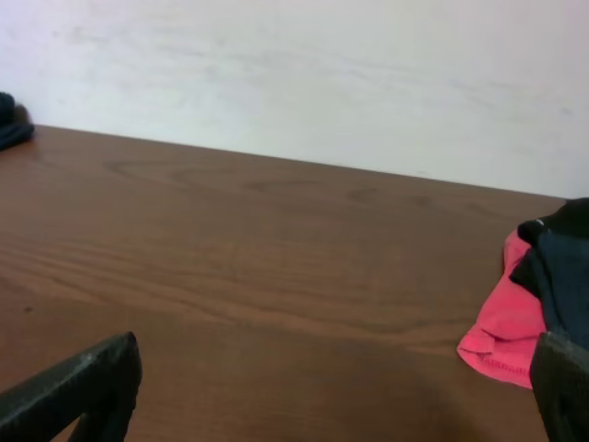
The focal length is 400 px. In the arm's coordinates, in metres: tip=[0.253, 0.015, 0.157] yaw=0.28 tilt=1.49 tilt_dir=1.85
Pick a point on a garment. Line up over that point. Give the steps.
Garment: at (497, 348)
Spot straight below the gripper: below the picture
Offset right in the picture ≈ 0.143 m
Offset up in the picture ≈ 0.164 m
Picture right, in the arm's axes = (cos(yaw), sin(yaw)) = (cos(0.28), sin(0.28)) = (0.961, 0.276)
Picture up, in the arm's axes = (-sin(yaw), cos(yaw)) = (-0.276, 0.961)
Move = offset right × picture right + offset up × picture up = 0.143 × (0.961, 0.276) + 0.164 × (-0.276, 0.961) = (0.092, 0.197) m
Goal = tip + move = (0.253, 0.015) + (0.092, 0.197) = (0.345, 0.212) m
Length of the move = √(0.092² + 0.197²) = 0.217 m
Lined up before the move (within 0.02 m)? 0.217 ≥ 0.02, so no
